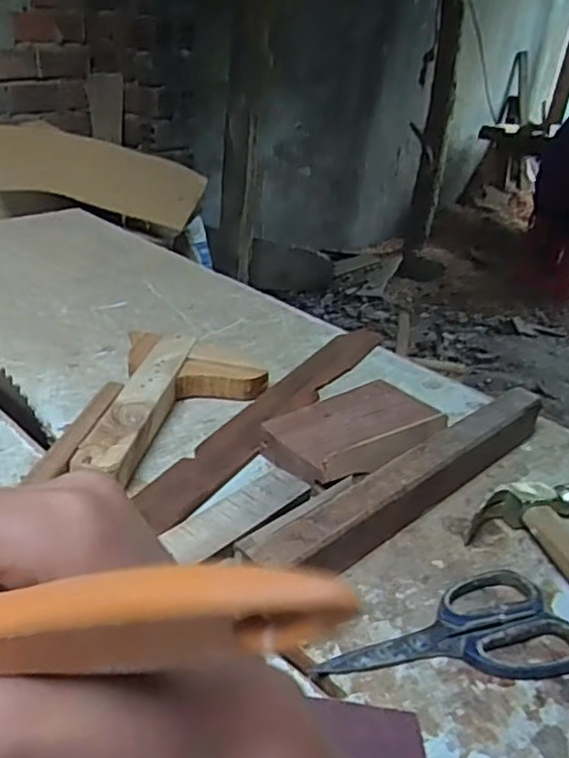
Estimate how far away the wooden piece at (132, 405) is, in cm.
66.1
